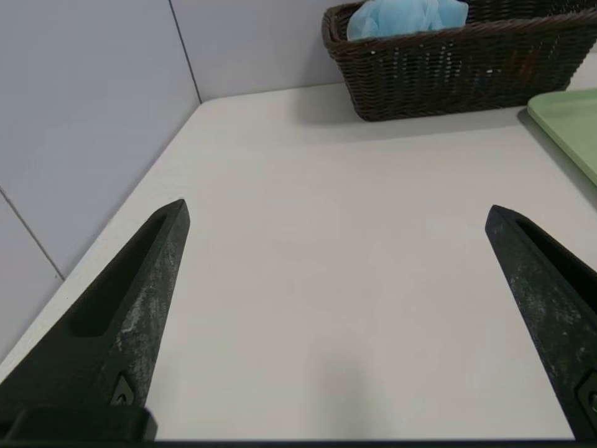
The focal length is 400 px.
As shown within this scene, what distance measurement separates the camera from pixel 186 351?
249 mm

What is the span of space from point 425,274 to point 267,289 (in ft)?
0.354

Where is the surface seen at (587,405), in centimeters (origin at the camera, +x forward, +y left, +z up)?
(7.6, -5.7, -3.6)

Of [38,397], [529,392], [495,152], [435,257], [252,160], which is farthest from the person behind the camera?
[252,160]

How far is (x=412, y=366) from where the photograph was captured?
0.215 metres

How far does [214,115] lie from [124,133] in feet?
0.562

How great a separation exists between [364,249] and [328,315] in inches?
2.63

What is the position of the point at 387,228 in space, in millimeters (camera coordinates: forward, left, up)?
(314, -70, -3)

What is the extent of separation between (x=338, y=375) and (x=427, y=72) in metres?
0.328

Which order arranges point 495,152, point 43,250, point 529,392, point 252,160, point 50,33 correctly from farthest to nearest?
1. point 252,160
2. point 495,152
3. point 50,33
4. point 43,250
5. point 529,392

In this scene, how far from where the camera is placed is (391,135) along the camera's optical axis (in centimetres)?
43.8

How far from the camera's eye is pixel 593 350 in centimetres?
7.4

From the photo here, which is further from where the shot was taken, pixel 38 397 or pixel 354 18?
pixel 354 18

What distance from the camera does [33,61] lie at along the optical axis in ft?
1.041

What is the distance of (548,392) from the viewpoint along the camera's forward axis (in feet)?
0.625

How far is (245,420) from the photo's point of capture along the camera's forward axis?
8.13 inches

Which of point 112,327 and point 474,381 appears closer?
point 112,327

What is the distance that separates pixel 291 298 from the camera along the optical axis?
0.270 m

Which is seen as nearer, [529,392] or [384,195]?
[529,392]

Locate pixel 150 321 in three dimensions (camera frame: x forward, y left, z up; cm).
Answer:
(8.9, 3.3, -2.2)

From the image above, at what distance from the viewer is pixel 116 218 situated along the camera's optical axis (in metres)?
0.397

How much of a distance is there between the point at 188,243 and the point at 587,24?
413mm
